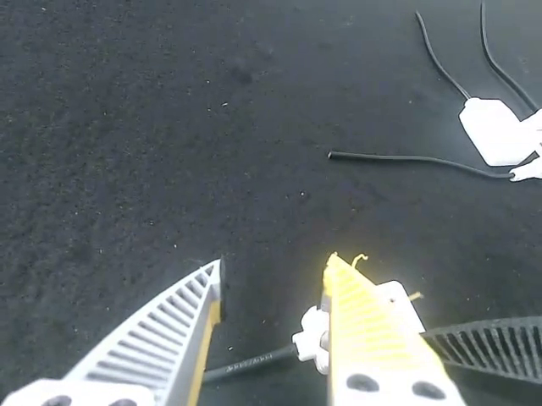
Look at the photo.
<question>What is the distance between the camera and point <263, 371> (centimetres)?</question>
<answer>17.0 centimetres.</answer>
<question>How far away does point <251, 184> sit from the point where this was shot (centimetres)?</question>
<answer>22.5 centimetres.</answer>
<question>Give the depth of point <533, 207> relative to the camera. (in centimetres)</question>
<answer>24.9 centimetres.</answer>
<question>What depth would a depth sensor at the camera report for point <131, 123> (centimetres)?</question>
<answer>23.6 centimetres.</answer>
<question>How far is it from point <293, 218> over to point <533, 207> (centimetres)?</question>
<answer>16.1 centimetres.</answer>
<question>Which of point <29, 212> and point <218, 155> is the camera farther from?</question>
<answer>Point <218, 155>.</answer>
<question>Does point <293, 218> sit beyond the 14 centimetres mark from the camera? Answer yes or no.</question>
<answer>Yes.</answer>
